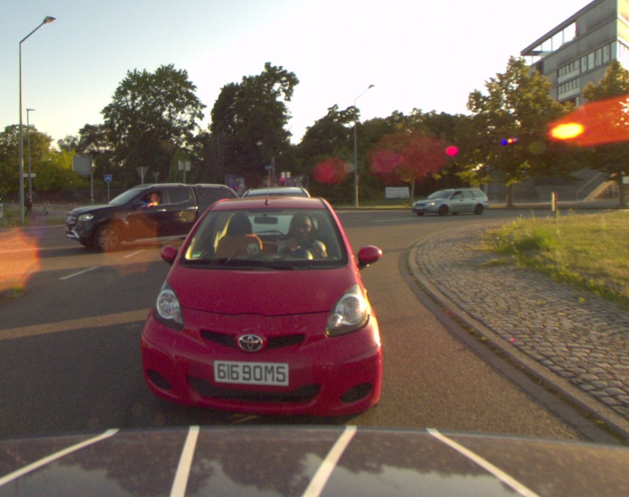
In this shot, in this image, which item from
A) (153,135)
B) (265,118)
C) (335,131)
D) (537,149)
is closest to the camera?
(537,149)

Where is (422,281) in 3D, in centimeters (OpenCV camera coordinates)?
(164, 51, 855)

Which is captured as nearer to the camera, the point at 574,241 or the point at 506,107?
the point at 574,241

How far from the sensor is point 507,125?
4384cm

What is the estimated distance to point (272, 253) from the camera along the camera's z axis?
5.54 metres

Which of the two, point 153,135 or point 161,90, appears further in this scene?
point 153,135

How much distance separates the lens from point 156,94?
5933 cm

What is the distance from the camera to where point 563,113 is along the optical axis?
46.0 meters

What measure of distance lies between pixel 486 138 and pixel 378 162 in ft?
113

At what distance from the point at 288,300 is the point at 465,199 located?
26.2m

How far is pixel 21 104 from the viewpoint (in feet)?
66.1

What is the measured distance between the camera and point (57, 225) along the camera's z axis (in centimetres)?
2153

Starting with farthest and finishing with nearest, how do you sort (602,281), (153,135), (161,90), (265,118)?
1. (153,135)
2. (161,90)
3. (265,118)
4. (602,281)

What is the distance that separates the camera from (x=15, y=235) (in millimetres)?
16849

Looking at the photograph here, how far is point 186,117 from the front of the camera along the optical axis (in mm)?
66243

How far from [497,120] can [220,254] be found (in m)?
46.6

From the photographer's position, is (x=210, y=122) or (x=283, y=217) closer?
(x=283, y=217)

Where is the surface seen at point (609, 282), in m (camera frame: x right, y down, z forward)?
(3.86, 0.40, 7.76)

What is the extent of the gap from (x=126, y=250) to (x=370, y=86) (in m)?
31.8

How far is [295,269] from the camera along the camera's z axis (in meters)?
4.27

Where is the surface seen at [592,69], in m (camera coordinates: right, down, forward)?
(39.56, -27.13, 79.49)

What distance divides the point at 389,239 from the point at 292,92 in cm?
3917

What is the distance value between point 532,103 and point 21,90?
131 ft
